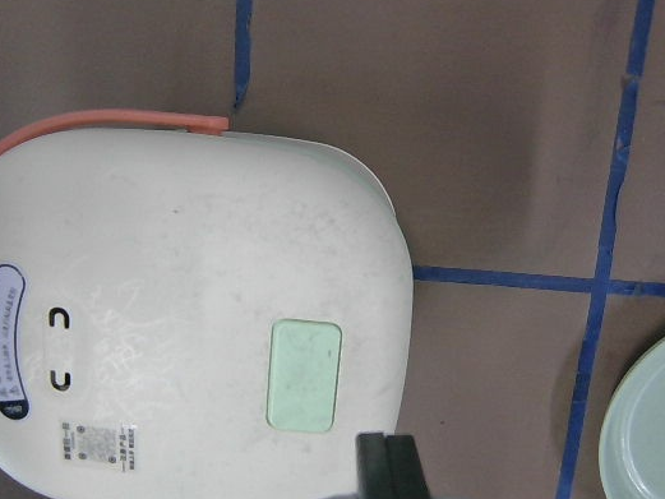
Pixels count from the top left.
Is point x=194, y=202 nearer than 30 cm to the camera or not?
yep
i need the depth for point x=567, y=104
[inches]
14.3
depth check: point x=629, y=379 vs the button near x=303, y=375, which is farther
point x=629, y=379
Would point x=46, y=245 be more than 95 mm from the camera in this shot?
yep
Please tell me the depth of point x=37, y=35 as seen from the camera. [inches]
15.2
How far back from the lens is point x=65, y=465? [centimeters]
23.8
